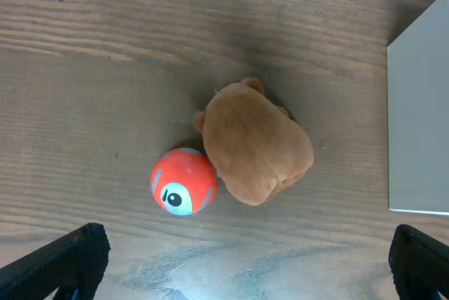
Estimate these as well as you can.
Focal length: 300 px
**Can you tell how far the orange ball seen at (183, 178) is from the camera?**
It's about 24.6 cm away.

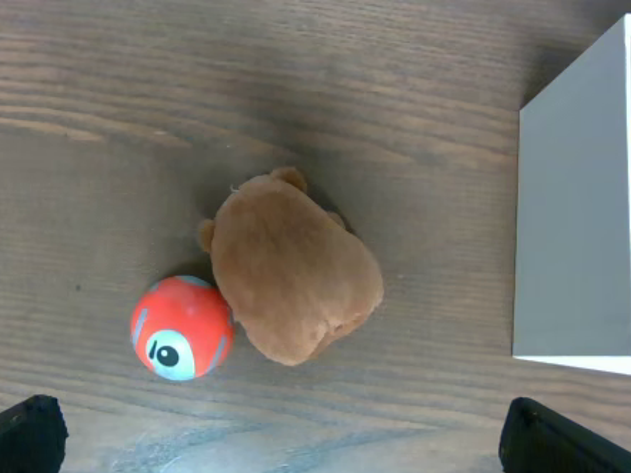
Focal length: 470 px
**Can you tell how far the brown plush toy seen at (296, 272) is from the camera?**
It's about 22.6 cm away.

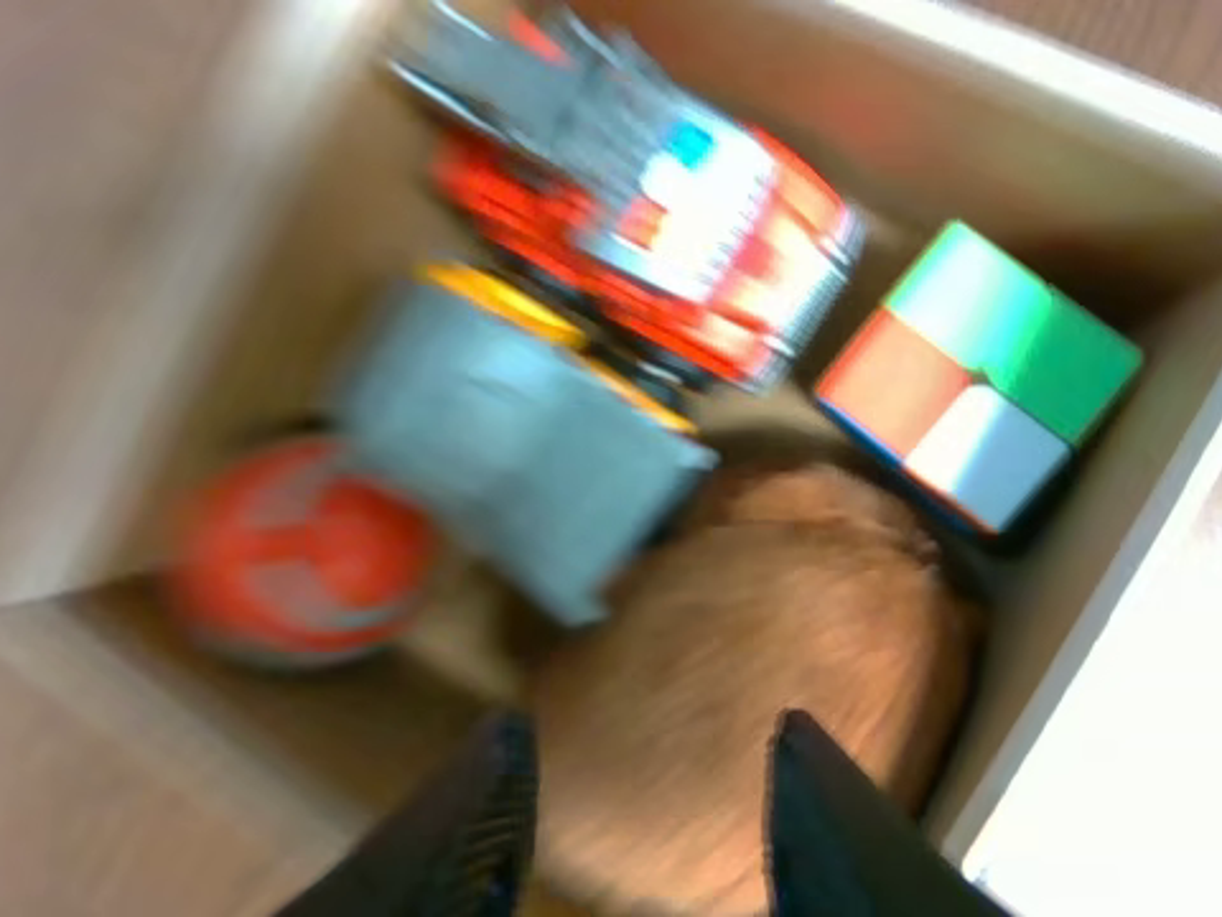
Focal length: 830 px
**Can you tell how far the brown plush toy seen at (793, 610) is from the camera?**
It's about 16.2 cm away.

